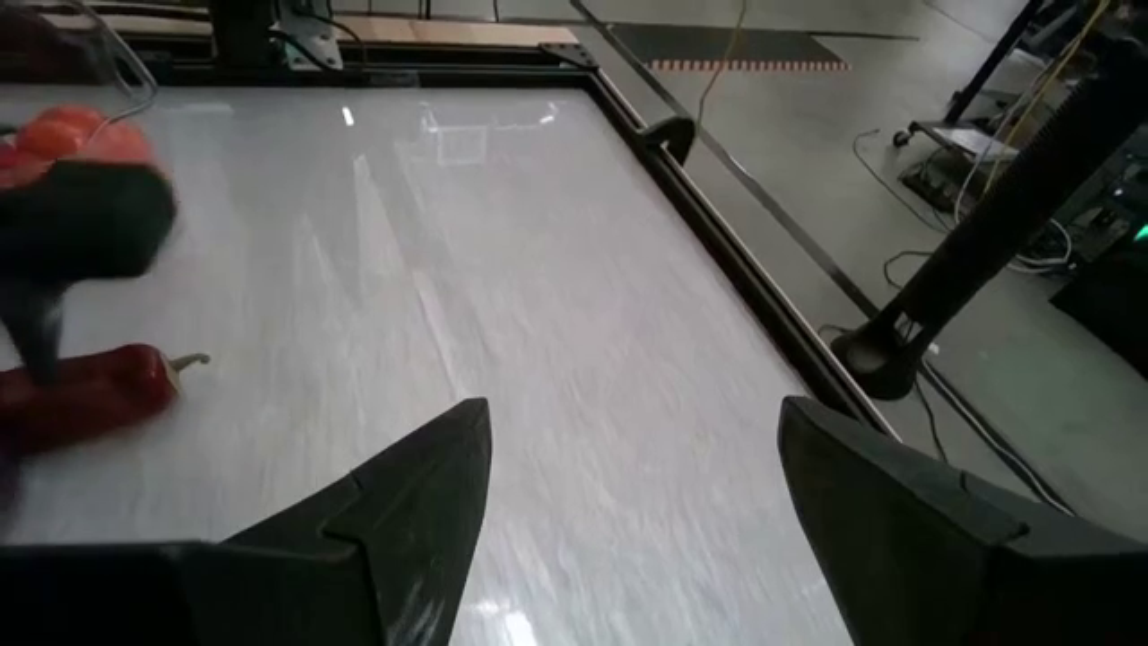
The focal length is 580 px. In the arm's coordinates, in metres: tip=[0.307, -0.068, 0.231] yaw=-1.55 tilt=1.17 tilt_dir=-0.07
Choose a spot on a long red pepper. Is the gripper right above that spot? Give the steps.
Long red pepper: pixel (113, 388)
Spot straight below the gripper: below the picture
Gap right in the picture: about -0.224 m
Gap up in the picture: about 0.131 m
Picture right, in the arm's axes = (cos(yaw), sin(yaw)) = (cos(-1.55), sin(-1.55)) = (0.021, -1.000)
Picture up, in the arm's axes = (-sin(yaw), cos(yaw)) = (1.000, 0.021)
Move = gap right * picture right + gap up * picture up = -0.224 * (0.021, -1.000) + 0.131 * (1.000, 0.021) = (0.126, 0.227) m
Goal = tip + move = (0.307, -0.068) + (0.126, 0.227) = (0.433, 0.159) m
Length of the move = sqrt(0.126^2 + 0.227^2) = 0.260 m
Lined up (within 0.02 m)? 0.260 >= 0.02, so no
